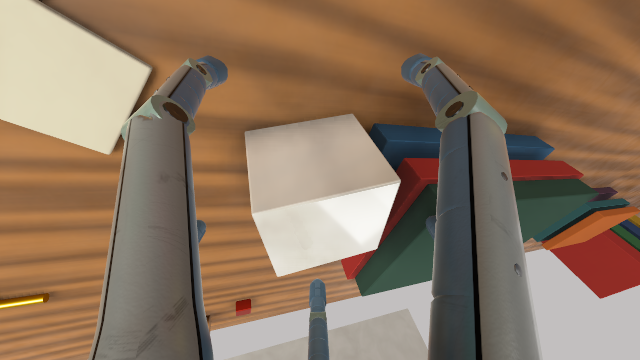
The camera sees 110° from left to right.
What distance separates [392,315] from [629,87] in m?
6.716

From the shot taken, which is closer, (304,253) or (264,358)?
(304,253)

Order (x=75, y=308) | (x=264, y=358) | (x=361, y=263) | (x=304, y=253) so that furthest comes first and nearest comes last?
(x=264, y=358) → (x=75, y=308) → (x=361, y=263) → (x=304, y=253)

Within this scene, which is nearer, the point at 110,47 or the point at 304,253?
the point at 110,47

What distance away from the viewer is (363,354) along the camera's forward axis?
16.589 feet

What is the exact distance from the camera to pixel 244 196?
0.277 meters

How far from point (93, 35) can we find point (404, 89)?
24.2 cm

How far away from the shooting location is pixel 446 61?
0.727 ft

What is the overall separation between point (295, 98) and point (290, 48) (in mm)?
41

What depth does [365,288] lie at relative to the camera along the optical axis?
1.017 ft

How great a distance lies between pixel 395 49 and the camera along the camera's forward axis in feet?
0.654

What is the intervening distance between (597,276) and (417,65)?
1.141 metres

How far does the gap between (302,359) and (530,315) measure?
19.699 ft

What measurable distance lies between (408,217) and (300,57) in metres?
0.179

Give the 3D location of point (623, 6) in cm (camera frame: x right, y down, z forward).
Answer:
(31.0, -17.7, 23.2)

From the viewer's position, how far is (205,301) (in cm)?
45.6

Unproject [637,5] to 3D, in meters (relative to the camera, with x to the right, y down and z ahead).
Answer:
(0.330, -0.181, 0.236)

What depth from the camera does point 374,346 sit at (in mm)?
5221

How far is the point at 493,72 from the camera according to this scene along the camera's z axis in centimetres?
24.7

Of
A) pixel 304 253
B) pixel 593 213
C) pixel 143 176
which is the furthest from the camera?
pixel 593 213

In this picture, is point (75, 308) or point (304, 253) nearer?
point (304, 253)

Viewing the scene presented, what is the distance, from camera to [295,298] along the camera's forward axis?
59.1 cm

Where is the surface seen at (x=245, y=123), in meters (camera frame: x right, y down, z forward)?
(-0.069, -0.052, 0.210)
